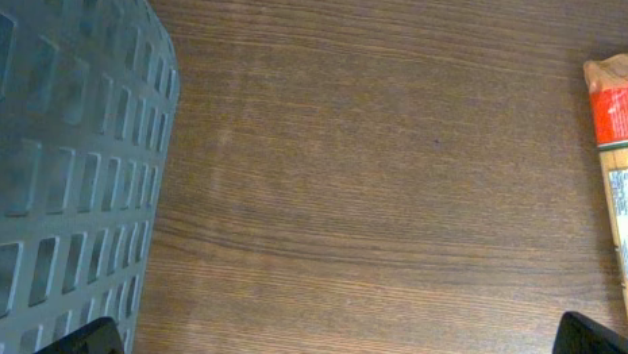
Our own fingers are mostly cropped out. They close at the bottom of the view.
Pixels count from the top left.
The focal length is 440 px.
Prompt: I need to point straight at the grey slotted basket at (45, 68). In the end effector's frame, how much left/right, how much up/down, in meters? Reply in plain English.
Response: Move 0.120 meters left and 0.037 meters up.

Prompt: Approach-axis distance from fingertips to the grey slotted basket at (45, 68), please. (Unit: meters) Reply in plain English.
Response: 0.108 meters along the approach axis.

